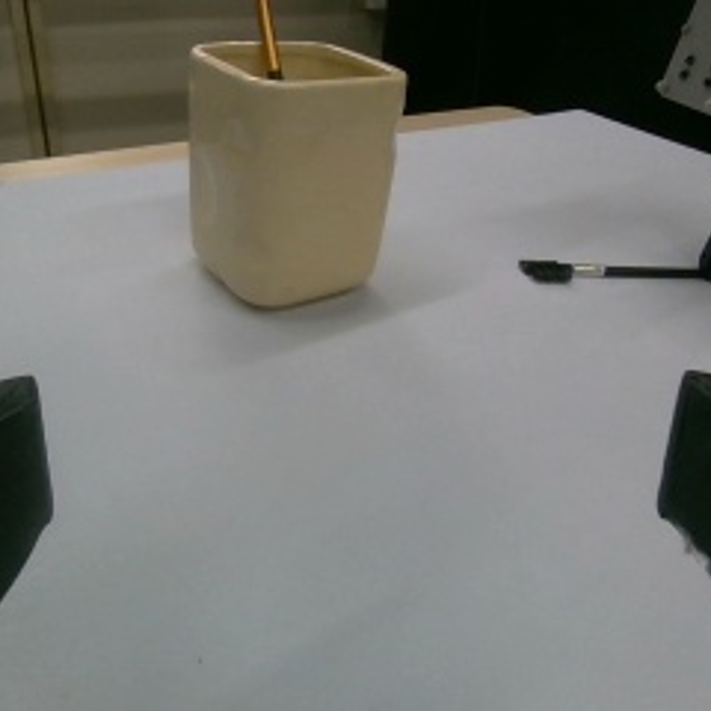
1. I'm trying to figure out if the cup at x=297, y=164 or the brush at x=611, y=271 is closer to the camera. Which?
The cup.
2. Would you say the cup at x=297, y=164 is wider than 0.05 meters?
Yes.
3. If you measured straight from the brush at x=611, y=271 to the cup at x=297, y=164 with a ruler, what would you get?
8.6 inches.
